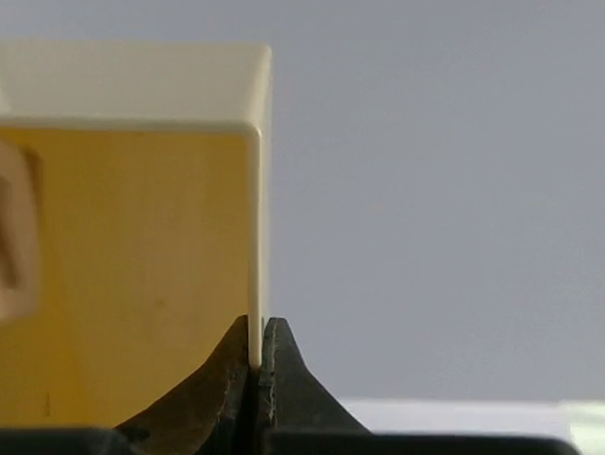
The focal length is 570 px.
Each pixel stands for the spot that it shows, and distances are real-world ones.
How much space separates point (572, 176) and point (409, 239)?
0.181 metres

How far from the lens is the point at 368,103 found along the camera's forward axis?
52.4cm

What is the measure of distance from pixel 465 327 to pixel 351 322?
0.159 m

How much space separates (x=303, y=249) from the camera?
24.88 inches

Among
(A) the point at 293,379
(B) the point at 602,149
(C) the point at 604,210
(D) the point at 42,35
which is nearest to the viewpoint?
(A) the point at 293,379

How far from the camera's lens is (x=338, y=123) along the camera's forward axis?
1.750 ft

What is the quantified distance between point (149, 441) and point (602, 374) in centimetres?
97.9

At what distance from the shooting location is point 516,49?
0.507 meters

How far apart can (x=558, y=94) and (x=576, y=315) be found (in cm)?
36.8

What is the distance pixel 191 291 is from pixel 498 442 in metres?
0.159

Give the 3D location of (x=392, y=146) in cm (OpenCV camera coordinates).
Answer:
(8.6, -7.8, 55.9)

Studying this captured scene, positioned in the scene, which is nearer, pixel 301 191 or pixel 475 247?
pixel 301 191

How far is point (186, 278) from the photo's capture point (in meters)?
0.183

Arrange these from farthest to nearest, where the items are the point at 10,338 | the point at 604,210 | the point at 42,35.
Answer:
the point at 604,210, the point at 42,35, the point at 10,338

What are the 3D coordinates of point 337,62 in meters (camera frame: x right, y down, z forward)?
(0.029, -0.141, 0.495)

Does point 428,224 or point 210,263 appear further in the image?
point 428,224

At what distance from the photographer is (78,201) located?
0.178 meters

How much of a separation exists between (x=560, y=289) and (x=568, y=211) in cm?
14.2

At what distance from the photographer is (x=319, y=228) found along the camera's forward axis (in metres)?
0.615

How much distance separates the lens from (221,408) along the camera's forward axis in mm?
84

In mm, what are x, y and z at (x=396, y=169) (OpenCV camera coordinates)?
(94, -57, 577)

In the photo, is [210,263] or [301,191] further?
[301,191]

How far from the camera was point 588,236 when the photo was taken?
0.673m
